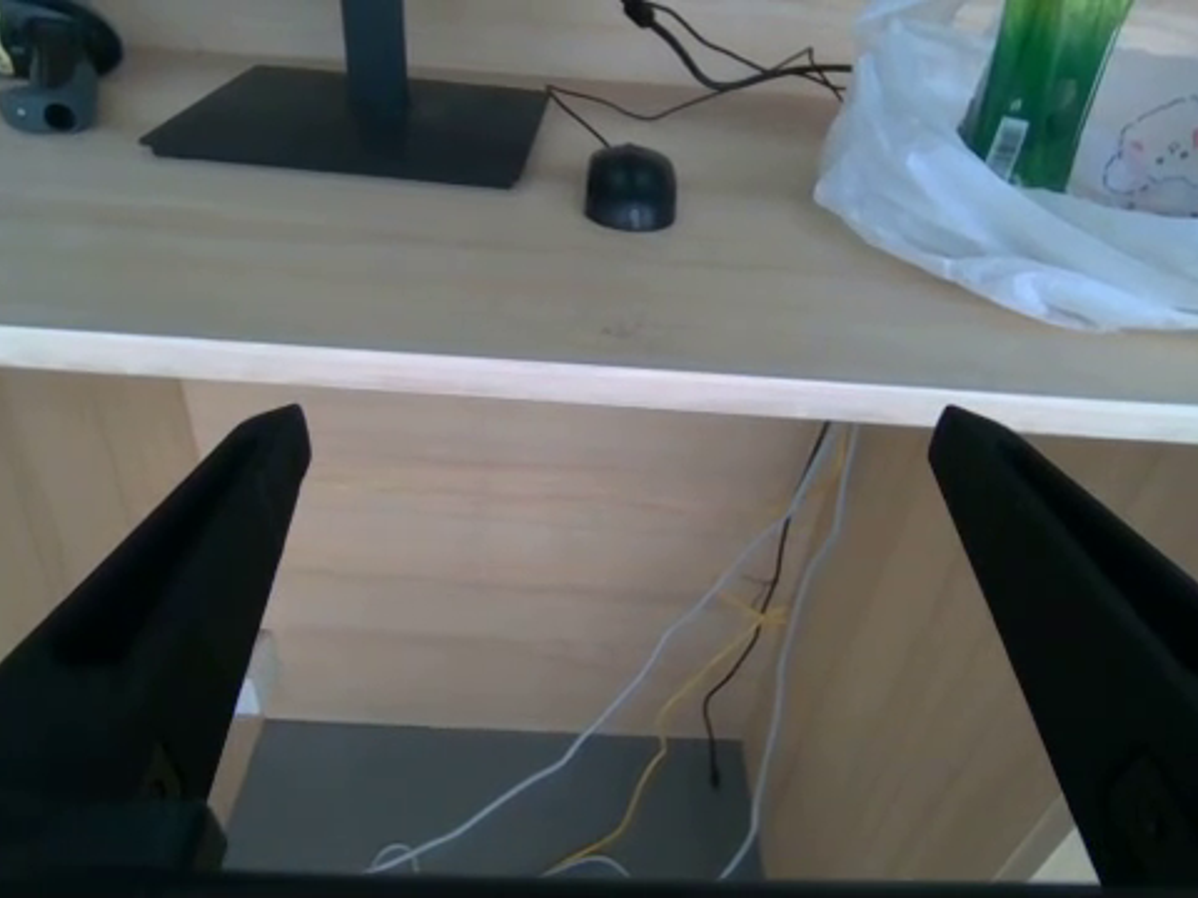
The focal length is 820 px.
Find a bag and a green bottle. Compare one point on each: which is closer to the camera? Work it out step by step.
Bag: at (1066, 213), depth ~ 34.5 cm
Green bottle: at (1042, 91), depth ~ 41.4 cm
Compare the depths: 34.5 < 41.4
Answer: bag
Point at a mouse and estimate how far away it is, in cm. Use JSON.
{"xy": [632, 185], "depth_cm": 41.7}
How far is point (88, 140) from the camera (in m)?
0.470
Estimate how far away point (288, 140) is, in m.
0.478
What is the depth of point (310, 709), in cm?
119.9
